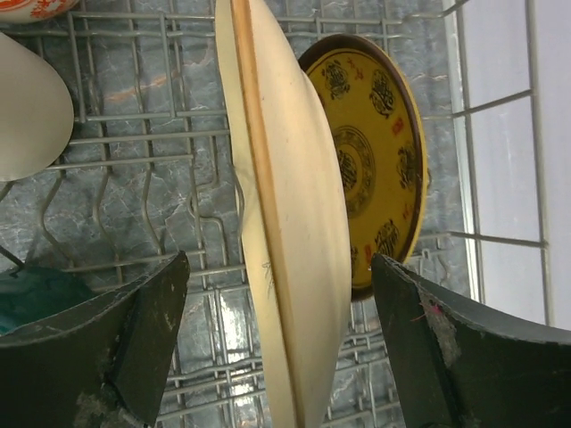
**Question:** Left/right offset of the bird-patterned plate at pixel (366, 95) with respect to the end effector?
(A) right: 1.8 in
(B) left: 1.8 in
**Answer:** (A)

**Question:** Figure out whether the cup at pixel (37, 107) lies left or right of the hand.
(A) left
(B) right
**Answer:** (A)

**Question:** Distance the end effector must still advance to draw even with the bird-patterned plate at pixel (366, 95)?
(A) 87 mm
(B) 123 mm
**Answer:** (A)

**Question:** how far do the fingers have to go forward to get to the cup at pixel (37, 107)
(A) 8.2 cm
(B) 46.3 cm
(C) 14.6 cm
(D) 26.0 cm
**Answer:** (A)

